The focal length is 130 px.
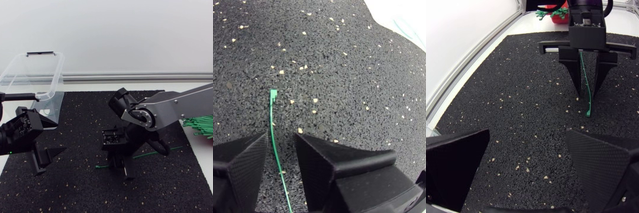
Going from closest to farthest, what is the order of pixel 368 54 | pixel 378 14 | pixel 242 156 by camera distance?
pixel 242 156 < pixel 368 54 < pixel 378 14

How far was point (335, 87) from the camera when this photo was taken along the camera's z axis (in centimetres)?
13.9

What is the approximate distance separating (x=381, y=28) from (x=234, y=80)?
245 millimetres

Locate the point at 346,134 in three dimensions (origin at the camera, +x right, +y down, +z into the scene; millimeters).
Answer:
(28, 28, 134)

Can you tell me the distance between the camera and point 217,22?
11.1 centimetres

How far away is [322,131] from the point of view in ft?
0.41

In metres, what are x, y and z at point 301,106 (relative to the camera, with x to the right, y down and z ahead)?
(-0.017, 0.000, 0.124)

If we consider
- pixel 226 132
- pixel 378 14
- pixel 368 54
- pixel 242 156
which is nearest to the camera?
pixel 242 156

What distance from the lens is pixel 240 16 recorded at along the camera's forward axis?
0.399 ft

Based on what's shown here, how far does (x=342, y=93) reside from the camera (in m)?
0.14

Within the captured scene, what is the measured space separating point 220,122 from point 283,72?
0.08m

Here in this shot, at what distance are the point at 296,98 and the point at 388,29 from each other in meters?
0.23

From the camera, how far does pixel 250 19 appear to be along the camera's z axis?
0.410 feet

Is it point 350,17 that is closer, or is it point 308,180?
point 308,180

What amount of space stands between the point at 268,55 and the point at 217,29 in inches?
3.26

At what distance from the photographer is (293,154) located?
0.375 feet

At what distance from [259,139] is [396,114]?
6.65 inches

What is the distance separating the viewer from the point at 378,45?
7.06 inches

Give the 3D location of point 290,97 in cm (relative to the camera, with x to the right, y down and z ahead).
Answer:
(-2.7, -0.9, 12.2)

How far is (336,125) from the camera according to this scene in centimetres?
13.2

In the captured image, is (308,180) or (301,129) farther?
(301,129)

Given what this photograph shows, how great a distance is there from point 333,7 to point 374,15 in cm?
9.0

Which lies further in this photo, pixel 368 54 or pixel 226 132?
pixel 368 54
